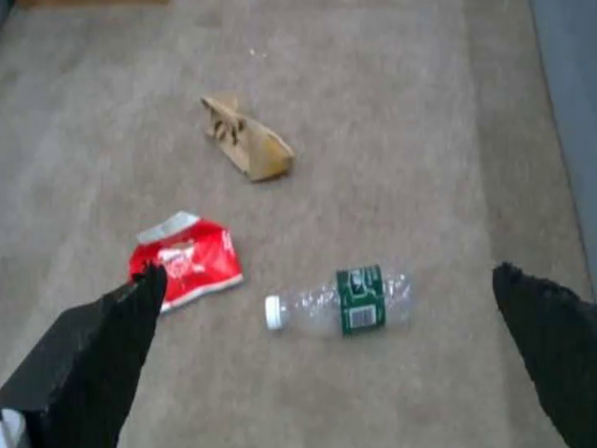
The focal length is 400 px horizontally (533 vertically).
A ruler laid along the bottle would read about 17.8 cm.
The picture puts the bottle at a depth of 47.5 cm.
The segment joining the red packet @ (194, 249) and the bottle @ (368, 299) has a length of 24.3 cm.
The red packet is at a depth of 55.4 cm.
